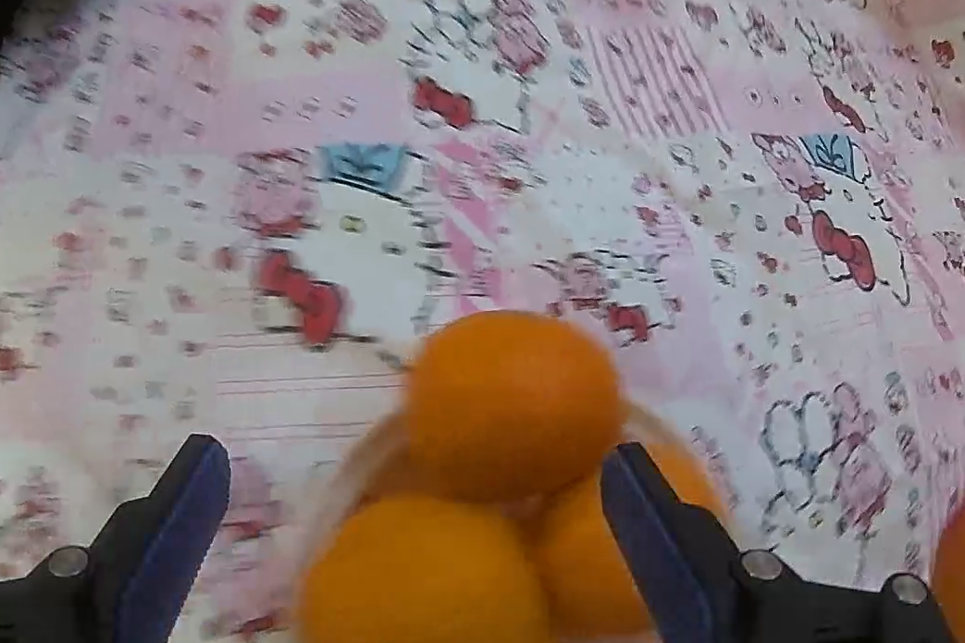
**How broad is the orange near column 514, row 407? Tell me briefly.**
Just about 0.077 m.

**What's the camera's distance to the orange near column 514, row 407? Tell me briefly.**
0.180 m or so.

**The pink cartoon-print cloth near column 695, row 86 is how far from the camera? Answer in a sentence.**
The camera is 0.345 m from the pink cartoon-print cloth near column 695, row 86.

